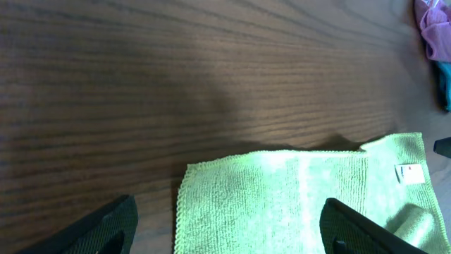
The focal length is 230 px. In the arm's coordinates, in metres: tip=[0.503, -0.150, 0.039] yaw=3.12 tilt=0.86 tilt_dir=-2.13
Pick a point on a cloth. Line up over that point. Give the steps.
Cloth: at (254, 194)
Where the gripper would land: (187, 201)
Gap right in the picture ≈ 0.047 m
Gap up in the picture ≈ 0.004 m
Picture right, in the arm's axes = (cos(yaw), sin(yaw)) = (cos(3.12), sin(3.12)) = (-1.000, 0.022)
Picture up, in the arm's axes = (-sin(yaw), cos(yaw)) = (-0.022, -1.000)
Move = gap right × picture right + gap up × picture up = 0.047 × (-1.000, 0.022) + 0.004 × (-0.022, -1.000) = (-0.047, -0.003) m
Goal = tip + move = (0.503, -0.150) + (-0.047, -0.003) = (0.456, -0.153) m
Length of the move = √((-0.047)² + (-0.003)²) = 0.047 m
Lined up before moving (within 0.02 m)? 0.047 ≥ 0.02, so no
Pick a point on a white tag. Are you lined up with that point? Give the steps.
White tag: at (409, 171)
Where the gripper would land: (187, 201)
Gap right in the picture ≈ 0.256 m
Gap up in the picture ≈ 0.027 m
Picture right, in the arm's axes = (cos(yaw), sin(yaw)) = (cos(3.12), sin(3.12)) = (-1.000, 0.022)
Picture up, in the arm's axes = (-sin(yaw), cos(yaw)) = (-0.022, -1.000)
Move = gap right × picture right + gap up × picture up = 0.256 × (-1.000, 0.022) + 0.027 × (-0.022, -1.000) = (-0.257, -0.021) m
Goal = tip + move = (0.503, -0.150) + (-0.257, -0.021) = (0.246, -0.171) m
Length of the move = √((-0.257)² + (-0.021)²) = 0.258 m
Lined up (within 0.02 m)? 0.258 ≥ 0.02, so no
